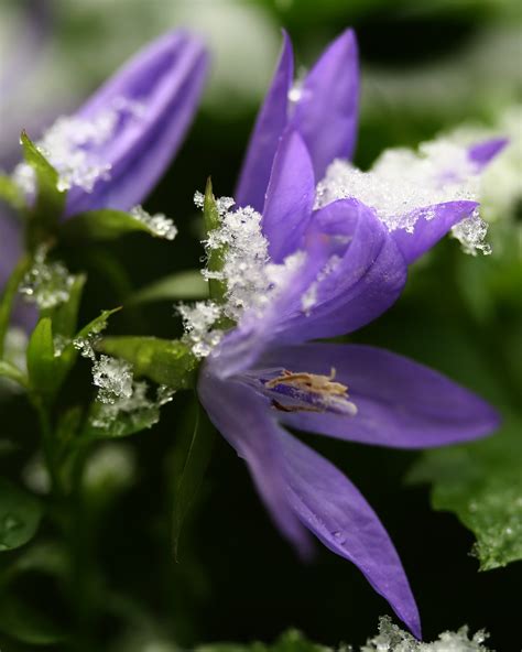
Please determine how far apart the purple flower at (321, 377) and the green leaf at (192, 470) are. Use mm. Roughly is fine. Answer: Looks like 10 mm.
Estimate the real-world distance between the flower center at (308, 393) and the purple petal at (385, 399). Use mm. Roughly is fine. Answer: Approximately 7 mm.
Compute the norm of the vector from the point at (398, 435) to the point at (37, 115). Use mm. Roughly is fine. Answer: About 61 mm.
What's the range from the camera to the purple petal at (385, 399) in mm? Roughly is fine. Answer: About 99 mm from the camera.
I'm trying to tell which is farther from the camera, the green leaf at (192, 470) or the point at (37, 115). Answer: I think the point at (37, 115).
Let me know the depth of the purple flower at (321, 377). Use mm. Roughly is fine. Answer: Roughly 94 mm from the viewpoint.
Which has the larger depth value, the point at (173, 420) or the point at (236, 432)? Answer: The point at (173, 420) is further away.
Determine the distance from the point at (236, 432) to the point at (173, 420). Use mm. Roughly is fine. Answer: 32 mm or so.
